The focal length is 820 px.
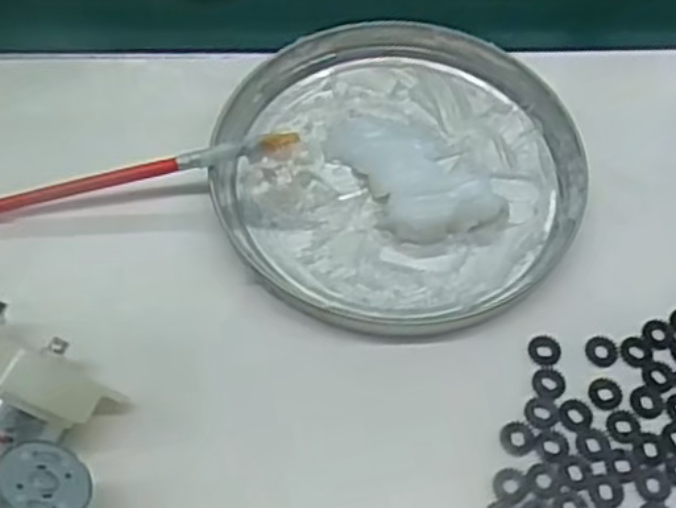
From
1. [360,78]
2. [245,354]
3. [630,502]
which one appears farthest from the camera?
[360,78]

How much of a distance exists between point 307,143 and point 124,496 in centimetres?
14.0

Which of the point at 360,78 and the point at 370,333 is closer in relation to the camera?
the point at 370,333

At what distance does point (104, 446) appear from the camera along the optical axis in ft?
0.802

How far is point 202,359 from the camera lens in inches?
10.28

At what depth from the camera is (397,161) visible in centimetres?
29.4

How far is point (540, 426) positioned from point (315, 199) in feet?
0.368

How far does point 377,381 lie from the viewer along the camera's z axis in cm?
25.5

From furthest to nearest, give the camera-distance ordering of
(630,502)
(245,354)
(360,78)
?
(360,78), (245,354), (630,502)

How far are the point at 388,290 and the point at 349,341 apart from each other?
23 mm

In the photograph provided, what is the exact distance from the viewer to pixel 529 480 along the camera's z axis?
23.8cm

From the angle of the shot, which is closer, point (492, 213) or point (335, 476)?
point (335, 476)

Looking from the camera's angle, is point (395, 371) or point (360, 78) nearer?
point (395, 371)

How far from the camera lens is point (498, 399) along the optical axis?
252mm

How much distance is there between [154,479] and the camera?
9.48 inches

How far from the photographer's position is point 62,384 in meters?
0.236

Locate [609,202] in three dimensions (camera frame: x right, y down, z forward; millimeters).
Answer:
(100, -19, 295)

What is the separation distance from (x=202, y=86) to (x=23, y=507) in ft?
0.581

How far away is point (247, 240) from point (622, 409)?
0.445 ft

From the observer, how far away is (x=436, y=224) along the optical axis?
281 millimetres

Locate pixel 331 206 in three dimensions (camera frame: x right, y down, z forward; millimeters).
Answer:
(-2, -17, 294)

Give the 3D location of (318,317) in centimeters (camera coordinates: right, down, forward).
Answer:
(-0.6, 2.1, 26.8)

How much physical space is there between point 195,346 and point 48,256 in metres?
0.064
